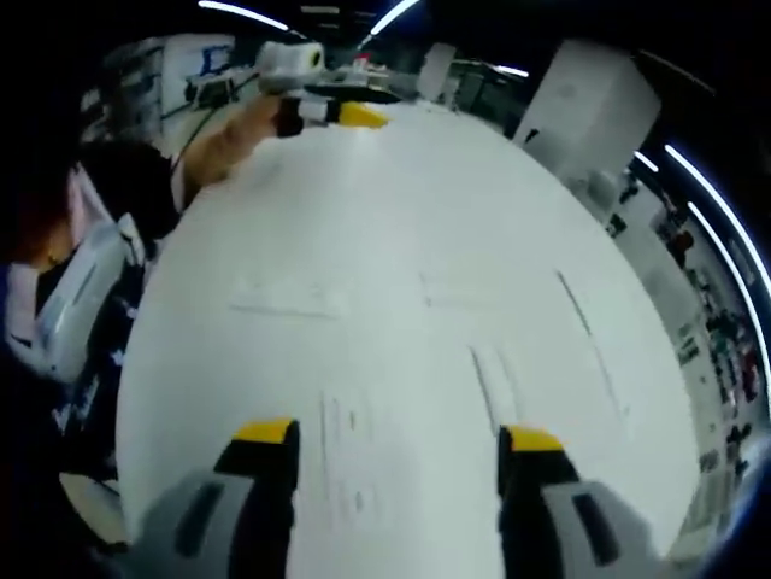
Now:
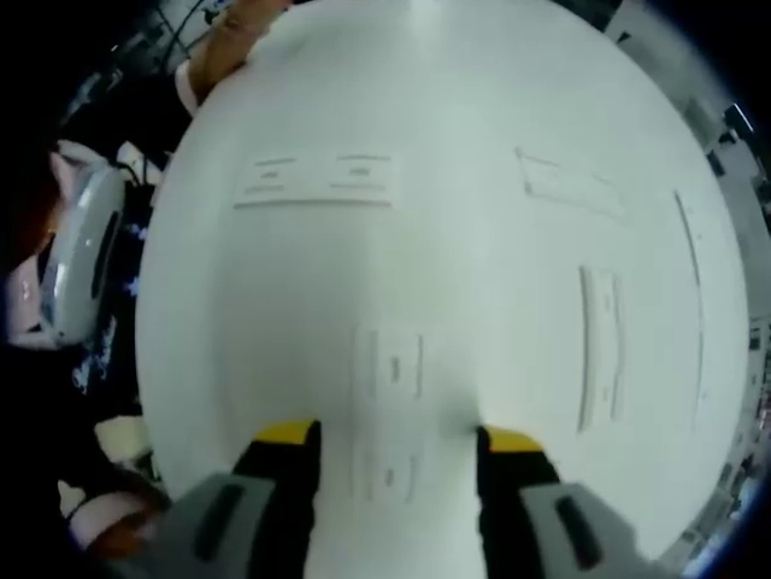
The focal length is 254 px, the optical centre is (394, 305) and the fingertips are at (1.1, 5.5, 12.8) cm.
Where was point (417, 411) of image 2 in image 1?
[373, 450]
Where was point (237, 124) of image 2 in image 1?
[225, 239]
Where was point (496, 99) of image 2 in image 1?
[408, 238]
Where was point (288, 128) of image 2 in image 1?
[265, 254]
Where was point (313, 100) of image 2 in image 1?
[283, 234]
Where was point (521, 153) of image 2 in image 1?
[423, 277]
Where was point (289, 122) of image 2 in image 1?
[266, 249]
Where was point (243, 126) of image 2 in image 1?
[230, 242]
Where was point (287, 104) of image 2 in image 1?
[263, 232]
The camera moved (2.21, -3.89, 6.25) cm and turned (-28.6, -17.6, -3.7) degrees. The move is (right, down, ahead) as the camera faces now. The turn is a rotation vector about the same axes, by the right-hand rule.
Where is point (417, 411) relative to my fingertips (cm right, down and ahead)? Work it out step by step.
Match in image 1: (373, 450)
Lens distortion: too large to triangulate
Depth: about 11.8 cm
Right of the camera: about 1.2 cm
Down from the camera: about 5.2 cm
From the fingertips = (right, down, depth) - fingertips = (1.2, 5.2, 11.8) - (1.1, 5.5, 12.8) = (0.1, -0.3, -1.0) cm
Between the fingers? yes
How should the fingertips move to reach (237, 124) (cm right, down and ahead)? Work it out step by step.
Match in image 1: (225, 239)
Lens distortion: too large to triangulate
Depth: about 13.8 cm
Right of the camera: about -12.9 cm
Down from the camera: about -14.9 cm
From the fingertips = (right, down, depth) - fingertips = (-12.9, -14.9, 13.8) - (1.1, 5.5, 12.8) = (-14.0, -20.4, 1.0) cm
Between the fingers? no
